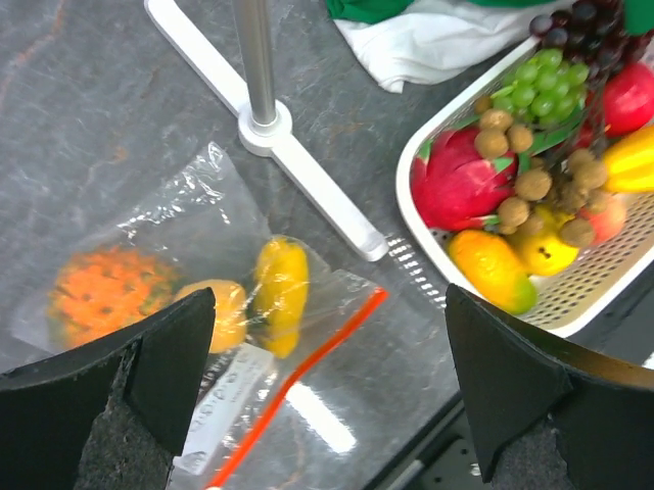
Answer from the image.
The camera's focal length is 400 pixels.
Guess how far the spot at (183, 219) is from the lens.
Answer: Approx. 0.387 meters.
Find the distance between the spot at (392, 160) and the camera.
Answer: Approx. 0.460 meters.
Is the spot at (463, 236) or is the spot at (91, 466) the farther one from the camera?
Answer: The spot at (463, 236).
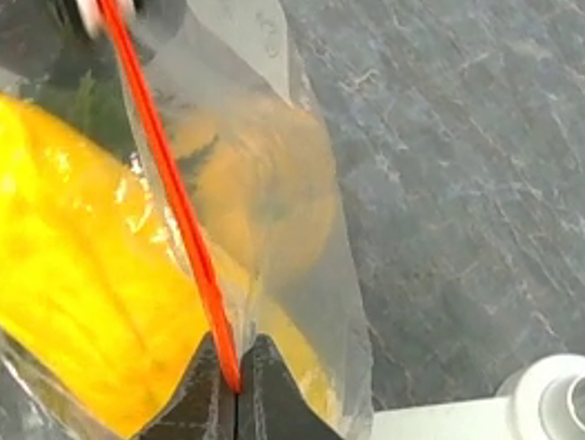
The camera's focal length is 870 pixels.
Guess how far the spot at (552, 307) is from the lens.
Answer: Approx. 0.416 meters.
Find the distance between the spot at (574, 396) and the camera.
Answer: Approx. 0.345 meters.
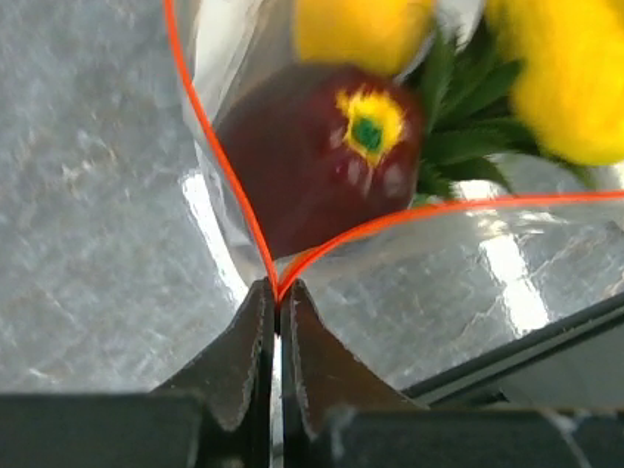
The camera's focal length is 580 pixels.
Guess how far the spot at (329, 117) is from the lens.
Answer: Approx. 0.182 meters.
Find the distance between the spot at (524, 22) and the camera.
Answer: Approx. 0.214 meters.
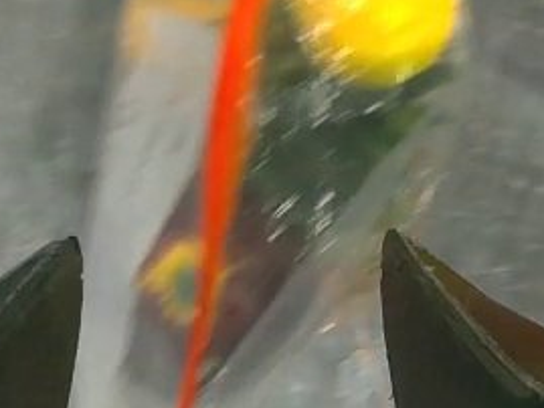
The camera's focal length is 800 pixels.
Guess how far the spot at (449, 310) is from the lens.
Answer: Approx. 0.113 meters.
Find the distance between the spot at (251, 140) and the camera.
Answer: Approx. 0.190 meters.
